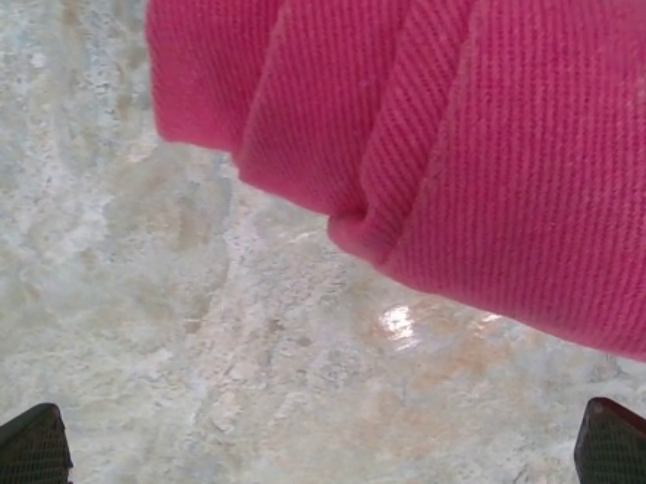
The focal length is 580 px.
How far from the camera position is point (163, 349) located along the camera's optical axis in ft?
0.80

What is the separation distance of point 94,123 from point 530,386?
19.3cm

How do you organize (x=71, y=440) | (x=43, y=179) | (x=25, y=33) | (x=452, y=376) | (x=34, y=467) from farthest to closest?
(x=71, y=440) → (x=452, y=376) → (x=43, y=179) → (x=25, y=33) → (x=34, y=467)

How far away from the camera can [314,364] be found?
23.7cm

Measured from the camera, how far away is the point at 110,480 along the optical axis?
11.24 inches

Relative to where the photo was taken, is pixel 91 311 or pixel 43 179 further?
pixel 91 311

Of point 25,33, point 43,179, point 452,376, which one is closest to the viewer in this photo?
point 25,33

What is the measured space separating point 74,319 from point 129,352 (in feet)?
0.09

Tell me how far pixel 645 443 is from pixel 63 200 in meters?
0.20

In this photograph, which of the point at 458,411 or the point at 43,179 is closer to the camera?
the point at 43,179

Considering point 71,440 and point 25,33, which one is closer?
point 25,33

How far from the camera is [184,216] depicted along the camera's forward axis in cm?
21.2

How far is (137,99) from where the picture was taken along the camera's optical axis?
19.3 cm

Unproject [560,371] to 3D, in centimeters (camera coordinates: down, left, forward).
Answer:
(5.1, -9.3, 22.6)

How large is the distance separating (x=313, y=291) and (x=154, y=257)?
0.206 ft

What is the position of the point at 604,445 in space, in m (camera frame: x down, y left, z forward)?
(0.031, -0.042, 0.087)

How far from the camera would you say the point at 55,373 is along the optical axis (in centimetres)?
25.6

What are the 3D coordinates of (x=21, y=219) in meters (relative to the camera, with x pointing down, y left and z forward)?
(-0.009, 0.117, 0.220)

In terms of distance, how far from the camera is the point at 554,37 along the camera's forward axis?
0.09m

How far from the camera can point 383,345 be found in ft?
0.75

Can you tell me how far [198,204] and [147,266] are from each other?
36 mm

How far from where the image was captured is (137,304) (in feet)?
0.77

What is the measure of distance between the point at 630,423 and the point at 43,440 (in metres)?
0.09
